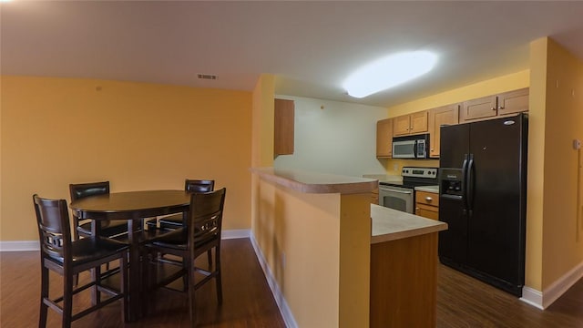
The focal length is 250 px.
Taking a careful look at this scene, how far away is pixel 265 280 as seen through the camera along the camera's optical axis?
2.58m

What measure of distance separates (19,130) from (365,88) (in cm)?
452

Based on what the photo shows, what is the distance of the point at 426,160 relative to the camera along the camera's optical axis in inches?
165

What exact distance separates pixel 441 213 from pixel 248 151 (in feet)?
9.20

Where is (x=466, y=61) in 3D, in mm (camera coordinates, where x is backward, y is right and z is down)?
(-2656, 1857, -1086)

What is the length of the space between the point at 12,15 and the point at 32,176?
241 centimetres

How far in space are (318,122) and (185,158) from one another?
229cm

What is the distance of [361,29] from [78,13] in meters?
2.09

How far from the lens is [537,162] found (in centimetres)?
218

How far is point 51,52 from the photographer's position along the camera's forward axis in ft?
8.18

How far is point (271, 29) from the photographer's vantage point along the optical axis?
2.01 meters

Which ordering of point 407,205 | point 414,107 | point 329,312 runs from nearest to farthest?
point 329,312, point 407,205, point 414,107

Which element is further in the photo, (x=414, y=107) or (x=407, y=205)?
(x=414, y=107)

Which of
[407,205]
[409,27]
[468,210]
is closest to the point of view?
[409,27]

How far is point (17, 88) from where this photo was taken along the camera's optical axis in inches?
129

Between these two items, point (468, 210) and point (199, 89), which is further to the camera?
point (199, 89)

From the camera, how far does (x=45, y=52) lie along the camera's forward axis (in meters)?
2.49

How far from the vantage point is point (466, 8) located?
1.72m

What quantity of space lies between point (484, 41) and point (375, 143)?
278cm

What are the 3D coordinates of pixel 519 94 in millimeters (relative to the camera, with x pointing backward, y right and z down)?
(-2729, 2483, -758)

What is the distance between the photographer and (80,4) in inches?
67.2

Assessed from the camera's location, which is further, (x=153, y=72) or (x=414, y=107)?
(x=414, y=107)

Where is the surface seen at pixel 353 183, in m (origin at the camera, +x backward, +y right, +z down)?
(-1.09, 0.27, 0.08)
